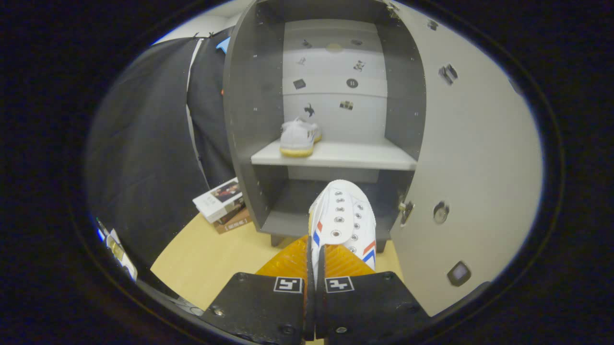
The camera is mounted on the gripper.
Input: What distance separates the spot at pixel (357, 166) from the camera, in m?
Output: 0.277 m
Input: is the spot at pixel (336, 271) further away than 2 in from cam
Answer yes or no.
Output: yes
